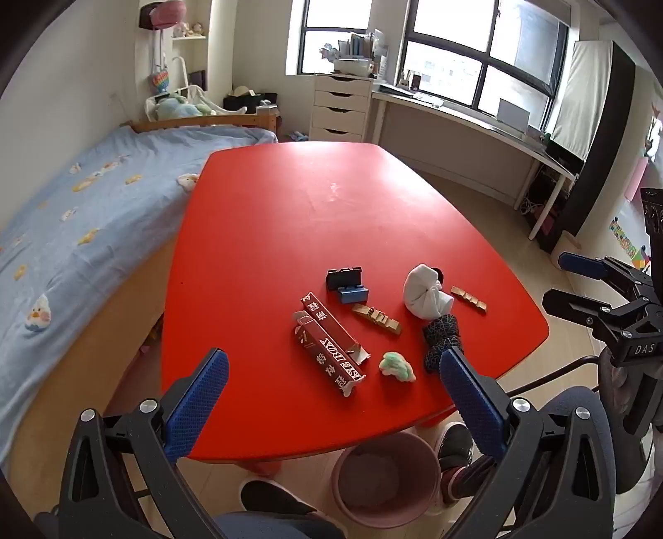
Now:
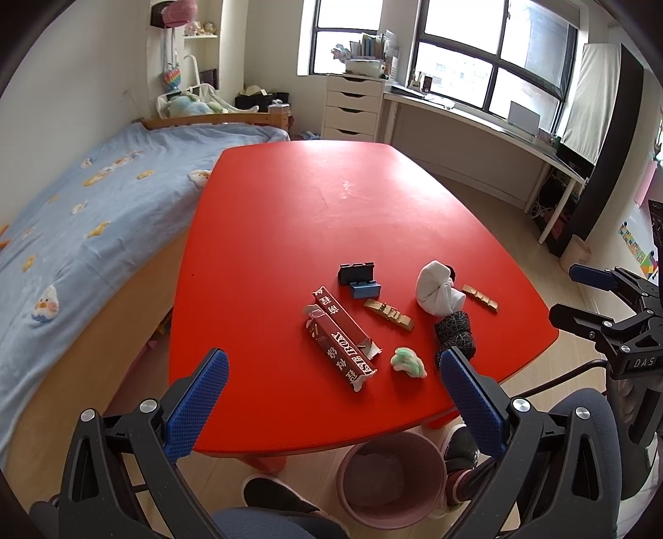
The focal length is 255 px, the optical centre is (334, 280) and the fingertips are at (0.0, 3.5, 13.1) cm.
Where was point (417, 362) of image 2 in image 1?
[405, 366]
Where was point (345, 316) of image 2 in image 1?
[333, 322]
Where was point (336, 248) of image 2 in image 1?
[323, 253]
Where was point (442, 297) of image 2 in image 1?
[430, 300]
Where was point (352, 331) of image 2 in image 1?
[341, 337]
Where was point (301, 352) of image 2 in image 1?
[290, 358]
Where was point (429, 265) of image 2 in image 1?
[417, 269]
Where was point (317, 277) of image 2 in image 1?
[304, 283]
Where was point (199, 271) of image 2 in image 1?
[188, 279]
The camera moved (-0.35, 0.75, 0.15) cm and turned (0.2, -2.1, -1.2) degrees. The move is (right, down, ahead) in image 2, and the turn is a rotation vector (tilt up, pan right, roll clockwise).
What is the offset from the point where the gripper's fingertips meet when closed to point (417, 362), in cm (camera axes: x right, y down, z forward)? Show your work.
Same point in image 1: (405, 366)
Lens distortion: small
Corrected for the turn = (405, 366) rotated by (-0.2, 2.1, 1.2) degrees = (413, 370)
Shift in y = 370 − 362 = 8 px, too small to triangulate
Depth by eye ≈ 21.9 cm
Right of the camera ≈ 7.6 cm
Down from the camera ≈ 7.5 cm
Offset = (right, down, depth) − fingertips = (7.6, 7.5, 21.9) − (0.0, 3.5, 13.1) = (7.6, 4.0, 8.8) cm
Between the fingers? no
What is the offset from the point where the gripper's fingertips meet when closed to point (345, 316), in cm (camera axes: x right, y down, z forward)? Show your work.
Same point in image 1: (333, 322)
Lens distortion: small
Corrected for the turn = (333, 322) rotated by (-0.2, 2.1, 1.2) degrees = (341, 323)
Shift in y = 323 − 316 = 7 px, too small to triangulate
Depth by eye ≈ 25.2 cm
Right of the camera = (x − centre x) × depth ÷ focal length = (345 − 334) × 25.2 ÷ 255 = 1.1 cm
Down from the camera = (y − centre y) × depth ÷ focal length = (316 − 280) × 25.2 ÷ 255 = 3.6 cm
Offset = (right, down, depth) − fingertips = (1.1, 3.6, 25.2) − (0.0, 3.5, 13.1) = (1.1, 0.1, 12.1) cm
Between the fingers? no
